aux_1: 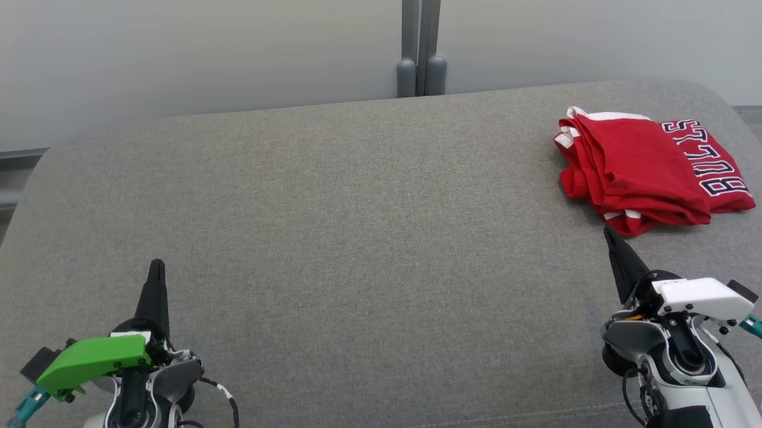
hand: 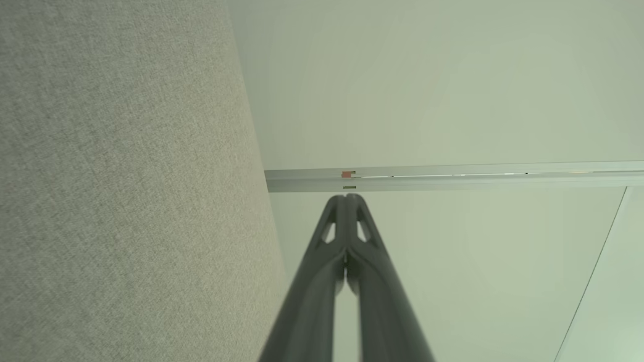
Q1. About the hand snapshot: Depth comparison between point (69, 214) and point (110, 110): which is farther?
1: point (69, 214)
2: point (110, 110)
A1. 2

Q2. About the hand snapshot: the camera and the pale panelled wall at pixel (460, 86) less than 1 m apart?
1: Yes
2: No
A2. 1

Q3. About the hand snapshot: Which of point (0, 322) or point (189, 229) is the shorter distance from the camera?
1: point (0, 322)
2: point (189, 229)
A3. 1

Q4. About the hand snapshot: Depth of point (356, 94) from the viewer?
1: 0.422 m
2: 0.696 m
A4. 2

